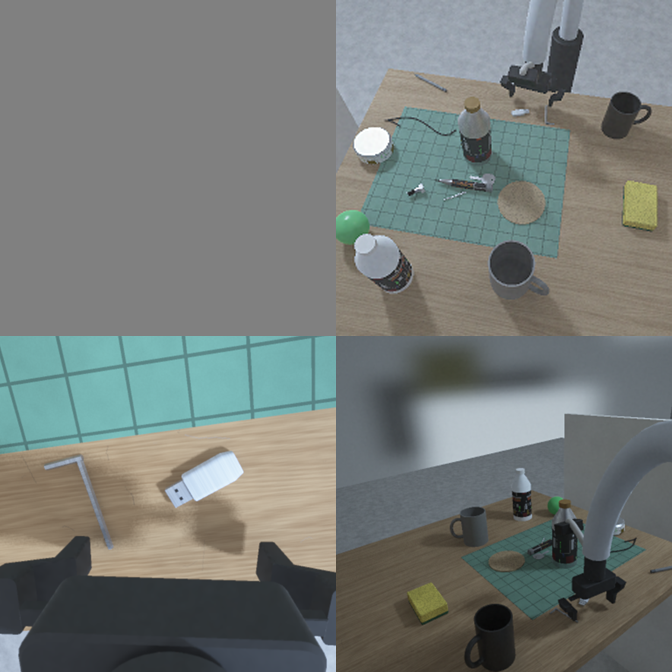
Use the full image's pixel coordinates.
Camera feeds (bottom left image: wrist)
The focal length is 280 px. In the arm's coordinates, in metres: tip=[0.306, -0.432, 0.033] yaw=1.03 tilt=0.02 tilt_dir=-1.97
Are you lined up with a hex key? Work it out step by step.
Hex key: pixel (89, 489)
Where the gripper would land: (174, 542)
Offset right in the picture: about -0.049 m
Offset up in the picture: about 0.033 m
Picture right, in the arm's axes = (cos(yaw), sin(yaw)) = (cos(1.03), sin(1.03)) = (0.515, 0.857)
Picture up, in the arm's axes = (-sin(yaw), cos(yaw)) = (-0.857, 0.515)
Move = offset right * picture right + offset up * picture up = -0.049 * (0.515, 0.857) + 0.033 * (-0.857, 0.515) = (-0.054, -0.025) m
New position = tip + move = (0.306, -0.432) + (-0.054, -0.025) = (0.252, -0.457) m
Distance to move = sqrt((-0.054)^2 + (-0.025)^2) = 0.060 m
Lined up (within 0.02 m)? 0.060 >= 0.02, so no
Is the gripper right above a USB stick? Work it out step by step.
USB stick: pixel (205, 479)
Where the gripper would land: (174, 542)
Offset right in the picture: about 0.016 m
Offset up in the picture: about 0.043 m
Picture right, in the arm's axes = (cos(yaw), sin(yaw)) = (cos(1.03), sin(1.03)) = (0.515, 0.857)
Picture up, in the arm's axes = (-sin(yaw), cos(yaw)) = (-0.857, 0.515)
Move = offset right * picture right + offset up * picture up = 0.016 * (0.515, 0.857) + 0.043 * (-0.857, 0.515) = (-0.029, 0.036) m
New position = tip + move = (0.306, -0.432) + (-0.029, 0.036) = (0.277, -0.396) m
Distance to move = sqrt((-0.029)^2 + 0.036^2) = 0.046 m
Lined up (within 0.02 m)? 0.046 >= 0.02, so no
